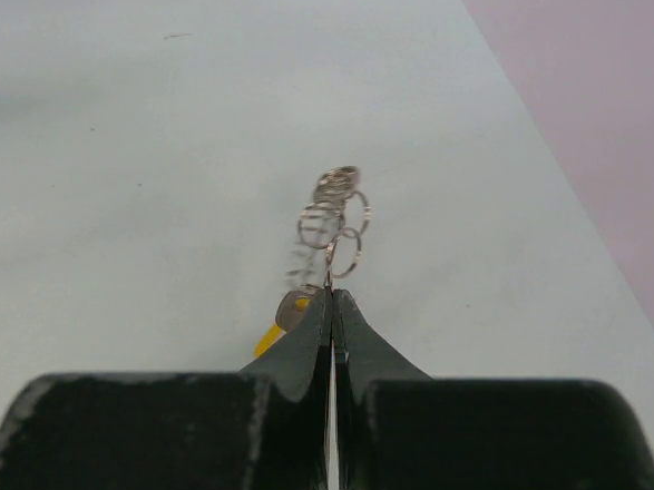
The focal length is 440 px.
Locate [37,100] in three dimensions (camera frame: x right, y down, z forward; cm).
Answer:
(-22.7, -11.3, 34.4)

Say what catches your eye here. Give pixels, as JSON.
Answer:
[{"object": "yellow key", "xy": [274, 334]}, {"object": "ring", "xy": [330, 214]}]

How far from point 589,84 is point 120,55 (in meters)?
0.480

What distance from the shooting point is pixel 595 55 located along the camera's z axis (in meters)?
0.457

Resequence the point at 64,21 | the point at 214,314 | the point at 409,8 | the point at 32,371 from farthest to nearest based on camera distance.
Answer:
the point at 409,8, the point at 64,21, the point at 214,314, the point at 32,371

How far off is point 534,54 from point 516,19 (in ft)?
0.158

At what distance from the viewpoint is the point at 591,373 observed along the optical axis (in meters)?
0.456

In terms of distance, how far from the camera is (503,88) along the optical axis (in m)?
0.551

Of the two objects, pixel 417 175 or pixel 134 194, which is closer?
pixel 134 194

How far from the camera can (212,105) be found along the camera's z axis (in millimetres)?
399

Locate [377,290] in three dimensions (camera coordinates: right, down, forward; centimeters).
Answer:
(4.6, 4.1, 39.9)

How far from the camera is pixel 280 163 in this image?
406 mm

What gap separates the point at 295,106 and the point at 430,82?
0.179 meters

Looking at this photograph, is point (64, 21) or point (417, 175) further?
point (417, 175)

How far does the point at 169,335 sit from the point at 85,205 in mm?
118

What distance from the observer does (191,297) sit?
1.108ft

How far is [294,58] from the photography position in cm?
45.0

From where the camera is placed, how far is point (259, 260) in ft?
1.209
